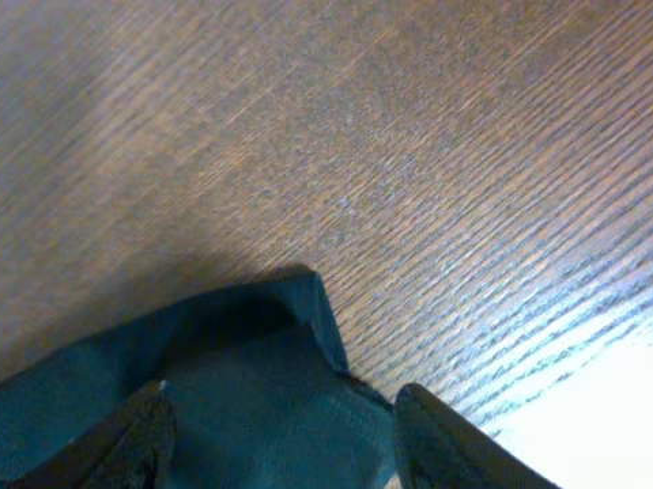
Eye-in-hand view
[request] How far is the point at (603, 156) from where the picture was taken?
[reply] 0.16 m.
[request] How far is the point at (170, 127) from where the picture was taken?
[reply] 0.17 m.
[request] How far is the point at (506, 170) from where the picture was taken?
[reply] 0.16 m.
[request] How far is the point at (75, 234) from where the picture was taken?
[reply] 0.17 m.
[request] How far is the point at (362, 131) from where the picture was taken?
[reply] 0.17 m.
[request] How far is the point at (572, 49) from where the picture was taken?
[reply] 0.17 m.
